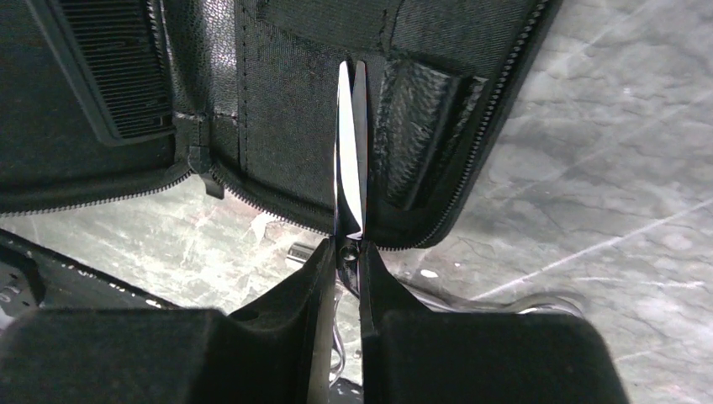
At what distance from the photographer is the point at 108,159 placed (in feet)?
0.46

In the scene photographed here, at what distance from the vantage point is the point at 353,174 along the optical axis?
0.13 metres

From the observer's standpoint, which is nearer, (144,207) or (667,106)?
(667,106)

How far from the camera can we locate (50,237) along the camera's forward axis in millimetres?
240

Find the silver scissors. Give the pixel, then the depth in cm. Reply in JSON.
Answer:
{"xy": [351, 143], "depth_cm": 12.5}

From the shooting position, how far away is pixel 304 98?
0.13 metres

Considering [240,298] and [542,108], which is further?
[240,298]

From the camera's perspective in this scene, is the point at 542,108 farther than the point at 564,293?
No

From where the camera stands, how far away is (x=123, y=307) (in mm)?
275

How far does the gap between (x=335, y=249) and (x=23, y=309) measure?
32.5 centimetres

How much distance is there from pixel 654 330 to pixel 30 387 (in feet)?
0.71

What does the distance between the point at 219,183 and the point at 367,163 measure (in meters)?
0.08

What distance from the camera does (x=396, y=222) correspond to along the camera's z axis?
0.15m

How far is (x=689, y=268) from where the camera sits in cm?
14.4

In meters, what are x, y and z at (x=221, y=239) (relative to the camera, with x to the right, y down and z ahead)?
(-0.077, 0.021, 0.199)

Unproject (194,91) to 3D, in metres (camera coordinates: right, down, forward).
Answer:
(-0.063, -0.041, 0.136)

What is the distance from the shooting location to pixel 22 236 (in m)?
0.25

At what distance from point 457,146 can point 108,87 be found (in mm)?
121
